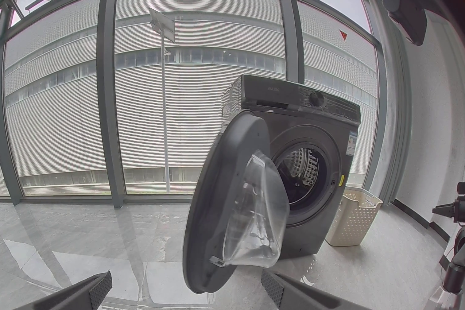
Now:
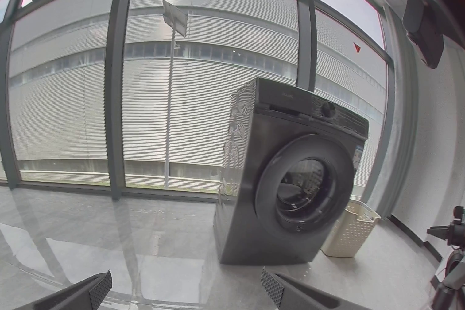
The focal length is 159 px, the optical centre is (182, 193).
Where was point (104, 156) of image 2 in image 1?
[104, 166]
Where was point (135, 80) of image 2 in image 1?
[127, 89]
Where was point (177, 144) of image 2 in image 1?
[175, 148]
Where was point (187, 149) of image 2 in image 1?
[186, 153]
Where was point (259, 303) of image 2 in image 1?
[265, 299]
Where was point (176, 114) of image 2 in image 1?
[172, 119]
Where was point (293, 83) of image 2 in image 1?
[282, 77]
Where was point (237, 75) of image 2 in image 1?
[229, 75]
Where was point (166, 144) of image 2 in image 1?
[164, 150]
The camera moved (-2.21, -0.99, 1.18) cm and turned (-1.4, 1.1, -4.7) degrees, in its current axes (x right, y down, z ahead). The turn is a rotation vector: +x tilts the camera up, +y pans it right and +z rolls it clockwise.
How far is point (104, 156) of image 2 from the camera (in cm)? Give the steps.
Same point in image 1: (104, 166)
Lens distortion: too large to triangulate
Depth ≈ 130.0 cm
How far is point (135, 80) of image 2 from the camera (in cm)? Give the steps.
Same point in image 1: (127, 89)
Lens distortion: too large to triangulate
Depth ≈ 103.4 cm
